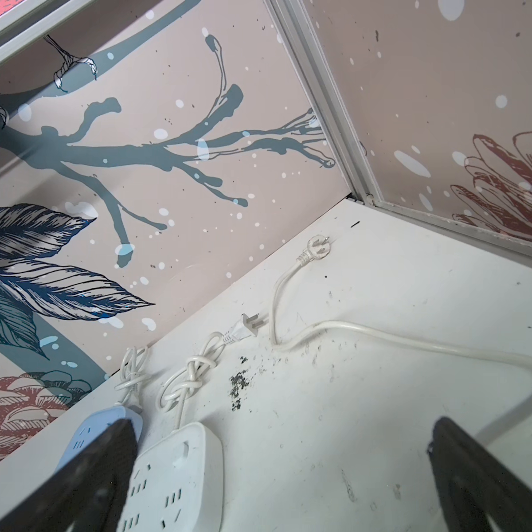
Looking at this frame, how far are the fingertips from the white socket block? It's 20.7 cm.
